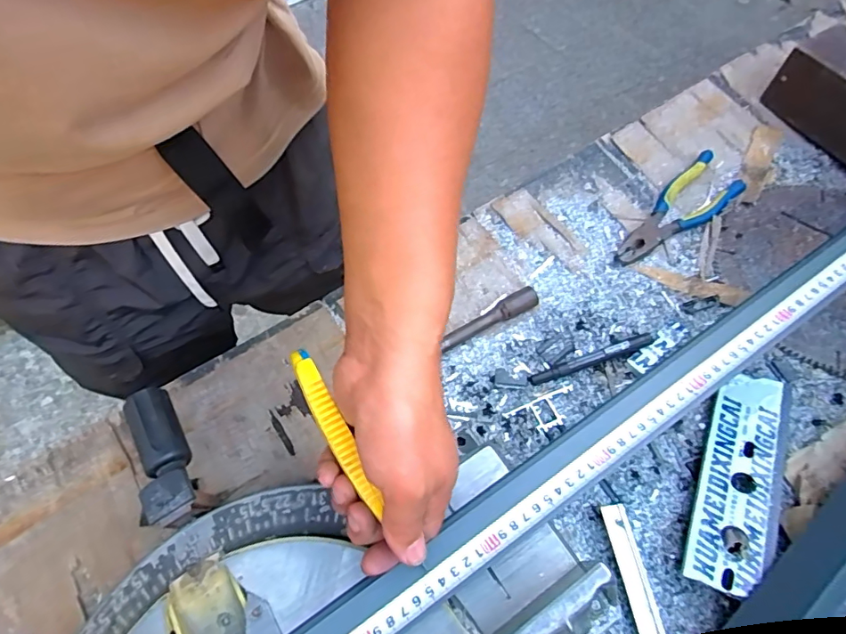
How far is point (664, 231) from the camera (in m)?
0.579
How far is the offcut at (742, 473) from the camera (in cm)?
44.7
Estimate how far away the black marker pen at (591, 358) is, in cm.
50.4
